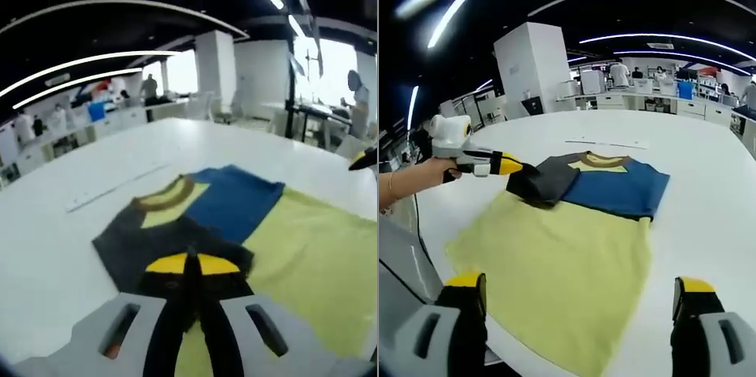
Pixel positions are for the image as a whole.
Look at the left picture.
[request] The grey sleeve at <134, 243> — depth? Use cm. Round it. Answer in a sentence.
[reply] The depth of the grey sleeve at <134, 243> is 22 cm.
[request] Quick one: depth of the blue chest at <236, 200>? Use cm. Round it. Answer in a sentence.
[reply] In camera coordinates, the blue chest at <236, 200> has a depth of 29 cm.
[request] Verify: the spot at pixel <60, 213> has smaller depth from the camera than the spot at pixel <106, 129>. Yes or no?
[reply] yes
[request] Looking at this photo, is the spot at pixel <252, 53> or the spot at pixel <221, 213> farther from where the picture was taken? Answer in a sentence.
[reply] Of the spot at pixel <252, 53> and the spot at pixel <221, 213>, the one sitting further away is the spot at pixel <252, 53>.
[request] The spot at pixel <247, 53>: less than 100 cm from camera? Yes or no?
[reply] no
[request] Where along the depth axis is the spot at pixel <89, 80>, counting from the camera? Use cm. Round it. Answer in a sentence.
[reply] The estimated depth of the spot at pixel <89, 80> from the camera is 451 cm.
